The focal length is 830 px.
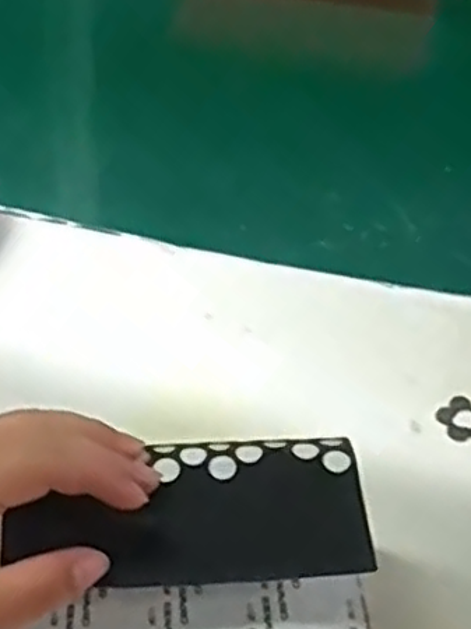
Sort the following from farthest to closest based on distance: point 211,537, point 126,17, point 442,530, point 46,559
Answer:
1. point 126,17
2. point 442,530
3. point 211,537
4. point 46,559

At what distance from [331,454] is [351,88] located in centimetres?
65.6

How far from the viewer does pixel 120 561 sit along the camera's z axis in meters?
0.290

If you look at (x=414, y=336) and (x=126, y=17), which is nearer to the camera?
(x=414, y=336)

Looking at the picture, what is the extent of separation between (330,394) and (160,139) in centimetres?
60.6

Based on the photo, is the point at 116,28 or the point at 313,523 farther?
the point at 116,28

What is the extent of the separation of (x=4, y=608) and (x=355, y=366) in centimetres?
24.3

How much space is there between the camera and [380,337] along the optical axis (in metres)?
0.463

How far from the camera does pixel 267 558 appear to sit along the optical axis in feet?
0.975

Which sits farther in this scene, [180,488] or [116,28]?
[116,28]

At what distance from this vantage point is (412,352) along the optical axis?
0.458m

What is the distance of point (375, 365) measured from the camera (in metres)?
0.450

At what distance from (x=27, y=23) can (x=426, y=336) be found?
24.50 inches

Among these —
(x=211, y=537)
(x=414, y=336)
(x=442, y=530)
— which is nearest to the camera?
(x=211, y=537)

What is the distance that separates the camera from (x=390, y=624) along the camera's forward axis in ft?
1.118

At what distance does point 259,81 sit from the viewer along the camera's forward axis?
93.5 cm

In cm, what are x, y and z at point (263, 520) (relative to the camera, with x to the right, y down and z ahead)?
(1.1, 7.6, 30.5)

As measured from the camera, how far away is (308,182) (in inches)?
37.98

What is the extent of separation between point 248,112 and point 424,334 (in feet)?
1.786

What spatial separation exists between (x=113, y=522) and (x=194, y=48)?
71.9 cm

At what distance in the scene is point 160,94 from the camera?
0.952m

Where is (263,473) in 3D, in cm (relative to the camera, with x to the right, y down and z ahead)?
(1.1, 6.1, 31.7)

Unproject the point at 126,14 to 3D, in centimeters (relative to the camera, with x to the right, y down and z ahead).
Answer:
(-11.6, -30.9, 90.4)
